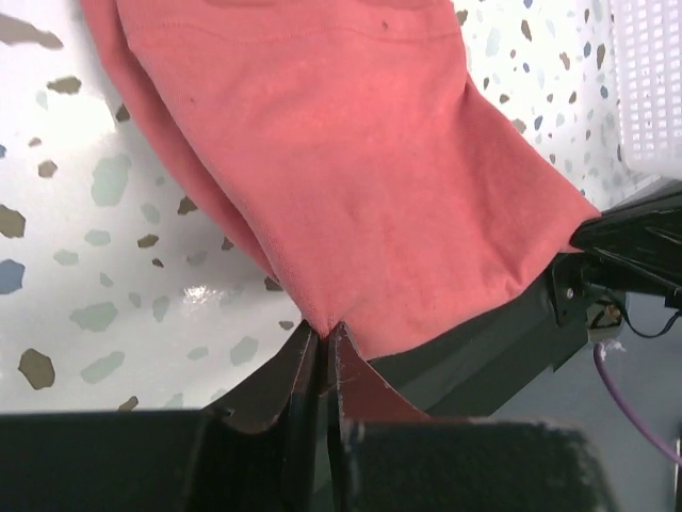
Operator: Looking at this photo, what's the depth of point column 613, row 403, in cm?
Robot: 50.1
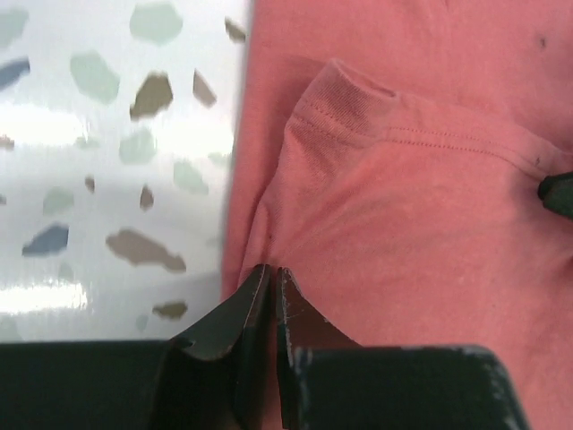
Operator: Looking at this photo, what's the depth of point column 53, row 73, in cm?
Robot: 12.1
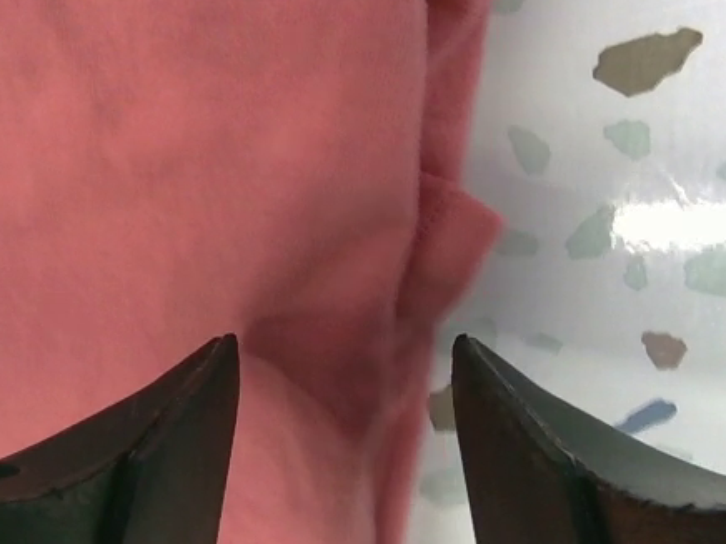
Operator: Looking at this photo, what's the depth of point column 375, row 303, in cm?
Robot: 15.0
